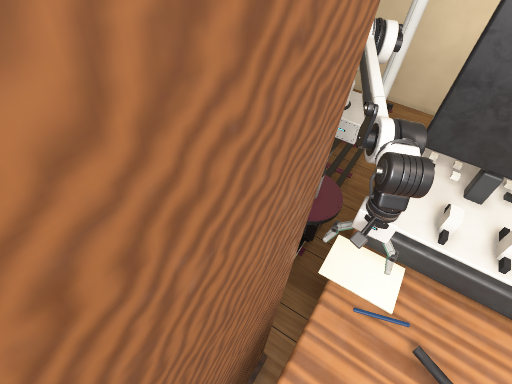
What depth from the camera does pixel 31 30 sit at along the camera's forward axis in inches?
3.15

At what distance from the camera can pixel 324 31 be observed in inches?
10.32

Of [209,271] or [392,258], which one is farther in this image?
[392,258]

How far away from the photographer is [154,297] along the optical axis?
0.682ft

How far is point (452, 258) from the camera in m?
0.86

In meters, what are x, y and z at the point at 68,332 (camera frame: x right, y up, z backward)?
(-0.091, -0.069, -0.147)

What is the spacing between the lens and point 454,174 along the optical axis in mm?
1089

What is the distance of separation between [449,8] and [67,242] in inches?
142.23

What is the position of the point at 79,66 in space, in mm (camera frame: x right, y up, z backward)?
(-56, 40, -95)

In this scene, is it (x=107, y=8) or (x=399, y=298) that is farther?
(x=399, y=298)

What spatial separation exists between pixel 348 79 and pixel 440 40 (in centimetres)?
325.0

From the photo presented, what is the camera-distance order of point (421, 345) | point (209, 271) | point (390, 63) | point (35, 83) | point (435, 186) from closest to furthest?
point (35, 83)
point (209, 271)
point (421, 345)
point (435, 186)
point (390, 63)

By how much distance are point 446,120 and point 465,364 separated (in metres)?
0.68

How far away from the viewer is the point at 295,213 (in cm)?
52.2

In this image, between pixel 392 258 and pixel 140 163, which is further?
pixel 392 258

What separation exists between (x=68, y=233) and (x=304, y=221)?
56.5 cm

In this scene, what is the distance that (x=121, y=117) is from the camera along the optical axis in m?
0.12

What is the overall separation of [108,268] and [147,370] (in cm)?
15.5

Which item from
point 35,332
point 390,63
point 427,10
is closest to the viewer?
point 35,332

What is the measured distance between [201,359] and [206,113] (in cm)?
36.0

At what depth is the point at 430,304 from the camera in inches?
33.52

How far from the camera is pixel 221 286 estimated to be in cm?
33.3

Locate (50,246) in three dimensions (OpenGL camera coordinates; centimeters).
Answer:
(-7.9, -2.1, -11.5)
